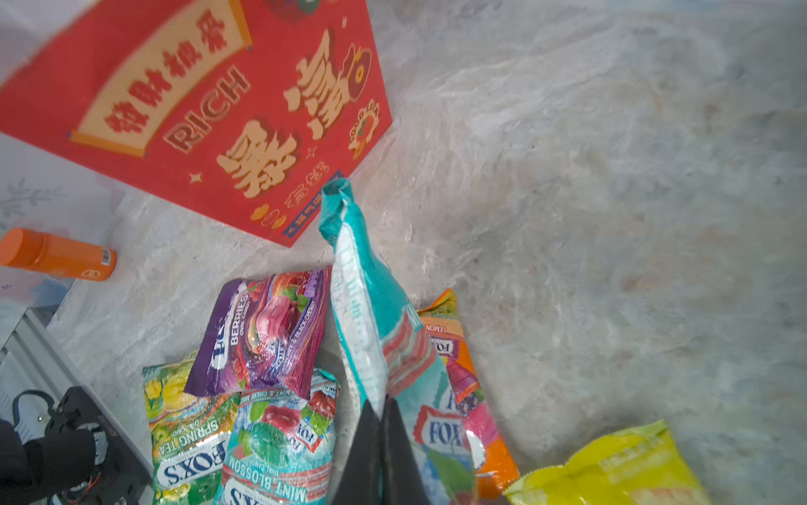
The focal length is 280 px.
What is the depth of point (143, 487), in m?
0.347
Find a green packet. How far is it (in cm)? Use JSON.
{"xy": [189, 421], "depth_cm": 31.7}
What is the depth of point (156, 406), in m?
0.333
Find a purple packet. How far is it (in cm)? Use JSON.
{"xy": [265, 330], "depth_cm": 28.9}
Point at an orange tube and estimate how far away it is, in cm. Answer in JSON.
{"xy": [63, 261], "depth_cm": 40.6}
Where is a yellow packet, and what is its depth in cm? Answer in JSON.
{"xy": [628, 469], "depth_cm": 21.1}
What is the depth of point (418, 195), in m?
0.341
